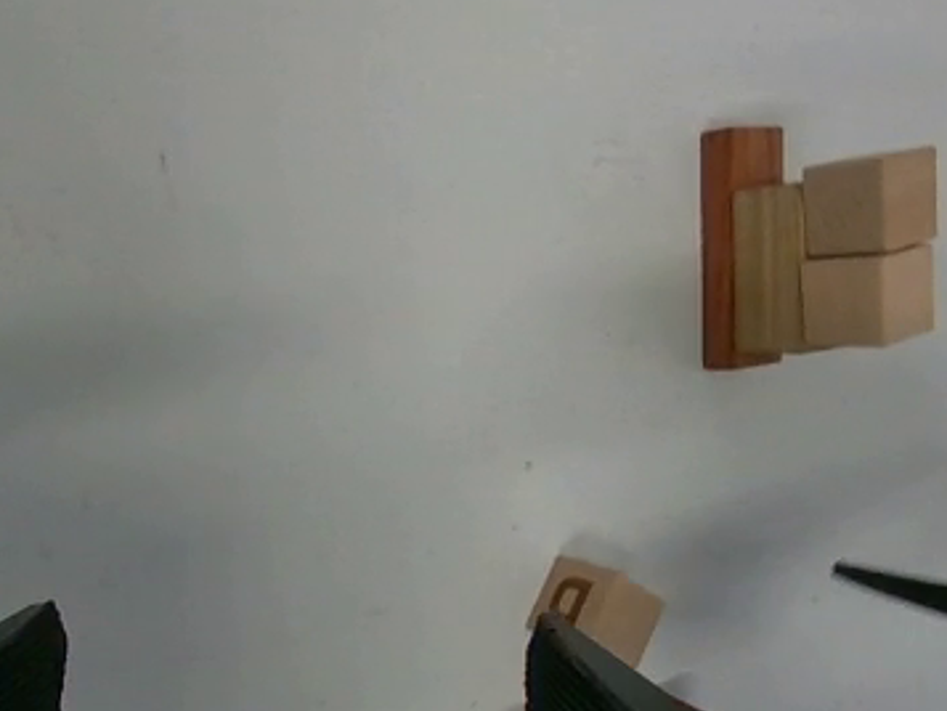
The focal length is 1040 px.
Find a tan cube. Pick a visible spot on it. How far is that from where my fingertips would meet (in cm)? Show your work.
Where the fingertips would meet: at (286, 629), depth: about 14.9 cm
Tan cube: at (871, 205), depth: about 33.2 cm
Ahead = object depth - fingertip depth = 33.2 - 14.9 = 18.3 cm
Right of the fingertips: about 18.1 cm
Down from the fingertips: about -11.4 cm
Total distance = sqrt(ahead^2 + right^2 + down^2) = sqrt(18.3^2 + 18.1^2 + (-11.4)^2) = 28.2 cm
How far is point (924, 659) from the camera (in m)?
0.516
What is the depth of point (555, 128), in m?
0.353
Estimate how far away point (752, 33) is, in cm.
39.2
